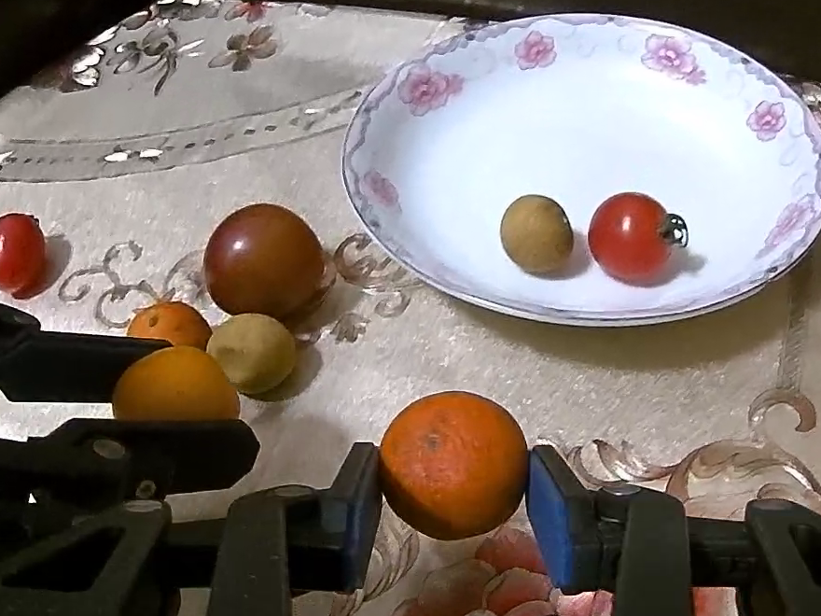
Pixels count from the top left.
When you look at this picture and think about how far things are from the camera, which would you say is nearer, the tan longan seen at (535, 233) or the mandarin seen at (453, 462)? the mandarin
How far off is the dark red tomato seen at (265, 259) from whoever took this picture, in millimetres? approx. 219 mm
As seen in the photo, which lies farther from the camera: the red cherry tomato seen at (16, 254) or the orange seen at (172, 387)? the red cherry tomato
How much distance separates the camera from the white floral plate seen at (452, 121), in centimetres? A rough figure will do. approx. 29 cm
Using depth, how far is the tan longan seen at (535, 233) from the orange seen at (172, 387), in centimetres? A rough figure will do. approx. 12 cm
